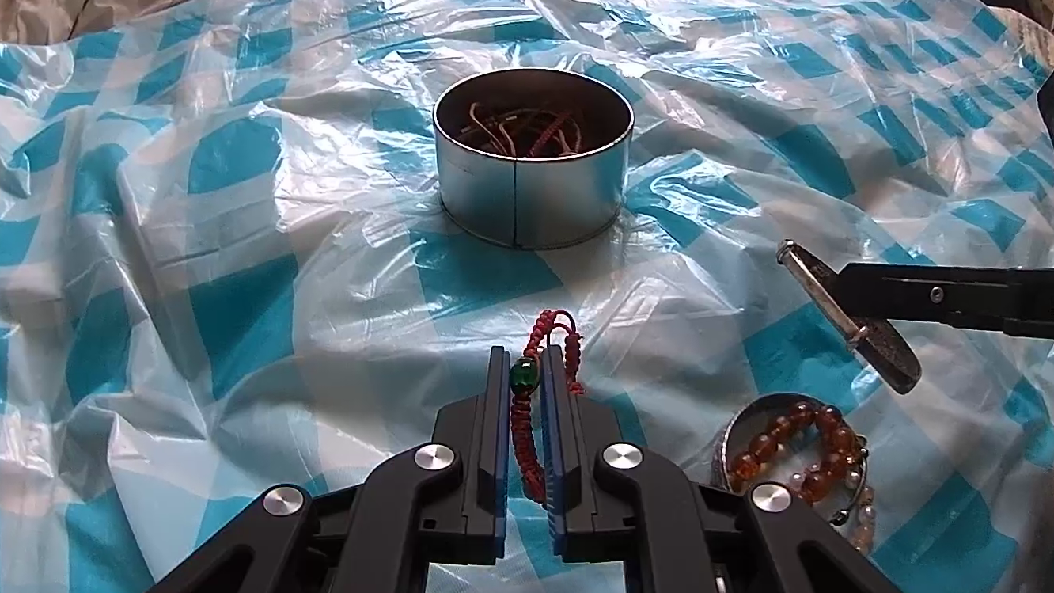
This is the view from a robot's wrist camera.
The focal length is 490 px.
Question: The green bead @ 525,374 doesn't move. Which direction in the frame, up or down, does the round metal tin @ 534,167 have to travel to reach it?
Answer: down

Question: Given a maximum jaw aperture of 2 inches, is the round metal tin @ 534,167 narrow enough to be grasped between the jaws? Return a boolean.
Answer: false

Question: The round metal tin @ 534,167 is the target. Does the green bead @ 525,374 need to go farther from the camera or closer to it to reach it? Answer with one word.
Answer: farther

